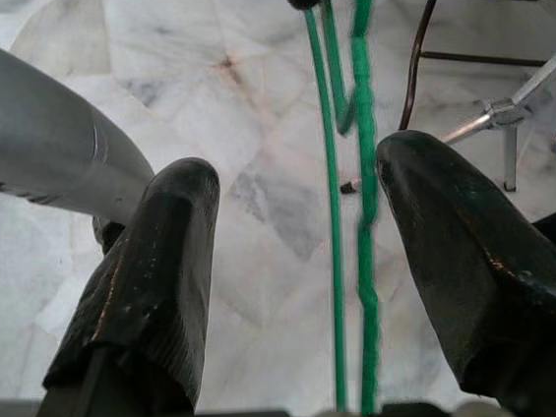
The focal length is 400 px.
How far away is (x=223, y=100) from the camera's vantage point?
3.323 feet

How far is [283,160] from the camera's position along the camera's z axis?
3.189 feet

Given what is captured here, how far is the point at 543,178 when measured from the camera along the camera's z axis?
1.069 meters

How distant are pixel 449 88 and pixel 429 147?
1210mm

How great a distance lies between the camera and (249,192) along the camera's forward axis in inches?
36.49

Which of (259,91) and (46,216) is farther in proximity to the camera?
(259,91)

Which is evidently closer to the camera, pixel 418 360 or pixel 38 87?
pixel 38 87

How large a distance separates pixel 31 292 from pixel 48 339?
0.105m

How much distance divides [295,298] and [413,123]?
0.585 meters

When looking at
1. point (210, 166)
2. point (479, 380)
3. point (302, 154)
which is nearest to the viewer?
point (479, 380)

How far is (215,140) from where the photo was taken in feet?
3.168

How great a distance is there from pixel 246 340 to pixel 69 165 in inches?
23.01

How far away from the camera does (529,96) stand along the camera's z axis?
69.8cm

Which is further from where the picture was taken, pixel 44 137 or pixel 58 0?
pixel 58 0

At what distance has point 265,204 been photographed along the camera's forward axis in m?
0.921

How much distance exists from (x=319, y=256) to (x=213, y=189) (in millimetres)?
812

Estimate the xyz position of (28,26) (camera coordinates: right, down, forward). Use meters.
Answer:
(-0.669, -0.489, 1.021)

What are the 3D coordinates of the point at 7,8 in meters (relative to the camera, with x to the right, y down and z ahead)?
(-0.735, -0.544, 1.035)

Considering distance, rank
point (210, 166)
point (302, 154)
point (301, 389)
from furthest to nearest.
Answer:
point (302, 154), point (301, 389), point (210, 166)

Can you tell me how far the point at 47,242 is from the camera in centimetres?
82.4

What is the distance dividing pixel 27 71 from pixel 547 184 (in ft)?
3.915

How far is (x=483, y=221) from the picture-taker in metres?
0.064

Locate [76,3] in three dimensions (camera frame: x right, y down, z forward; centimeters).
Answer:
(-56.6, -57.6, 107.3)
